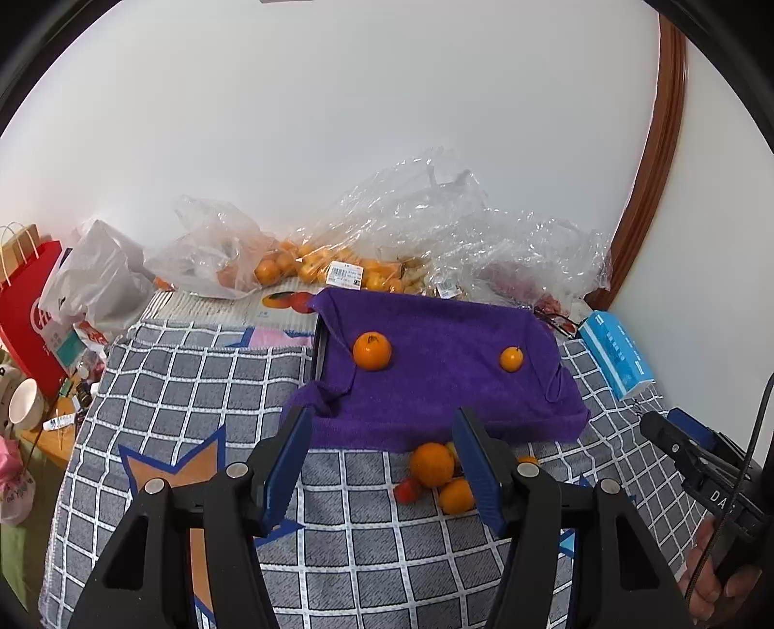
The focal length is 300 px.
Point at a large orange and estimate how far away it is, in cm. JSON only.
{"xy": [372, 350], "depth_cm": 32.1}
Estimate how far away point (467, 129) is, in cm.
38.9
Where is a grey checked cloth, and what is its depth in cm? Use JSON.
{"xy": [369, 562], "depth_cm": 18.9}
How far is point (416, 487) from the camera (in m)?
0.23
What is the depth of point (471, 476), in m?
0.09
